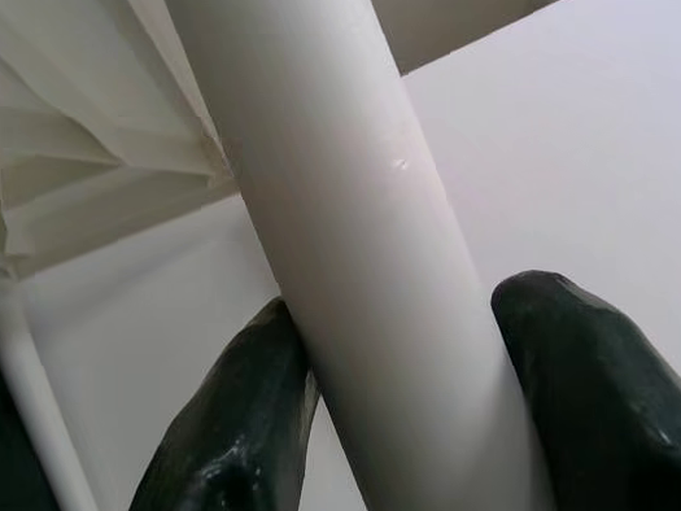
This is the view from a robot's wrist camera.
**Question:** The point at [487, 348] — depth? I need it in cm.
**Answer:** 7.3 cm

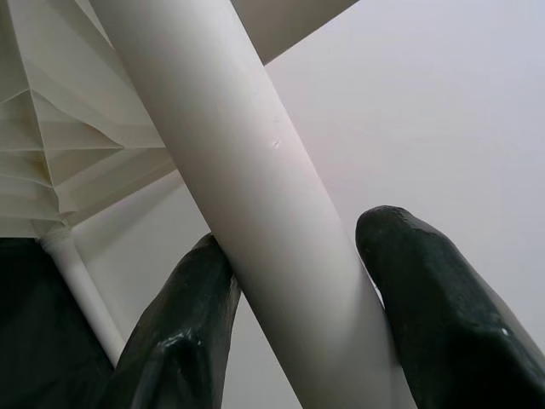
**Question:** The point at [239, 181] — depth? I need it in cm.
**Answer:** 7.3 cm

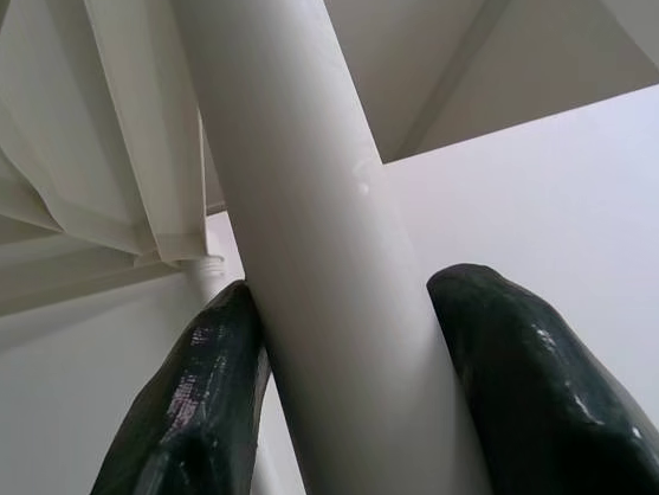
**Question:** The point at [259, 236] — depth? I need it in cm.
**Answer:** 8.1 cm

